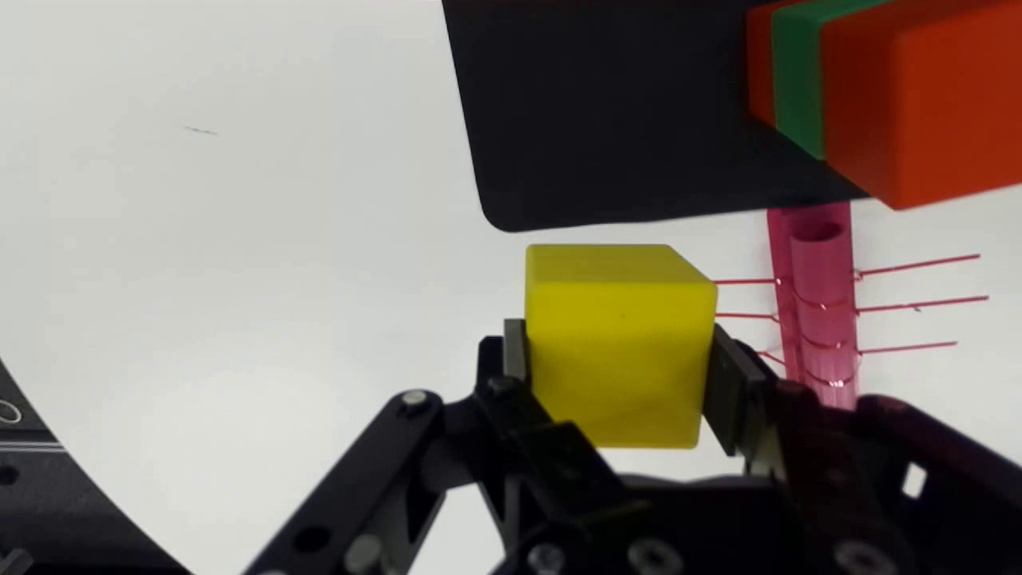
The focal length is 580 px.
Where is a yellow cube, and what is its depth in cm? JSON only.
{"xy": [623, 344], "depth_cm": 15.6}
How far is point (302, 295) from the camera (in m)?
0.401
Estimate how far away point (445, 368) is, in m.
0.418
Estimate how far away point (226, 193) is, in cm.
36.9
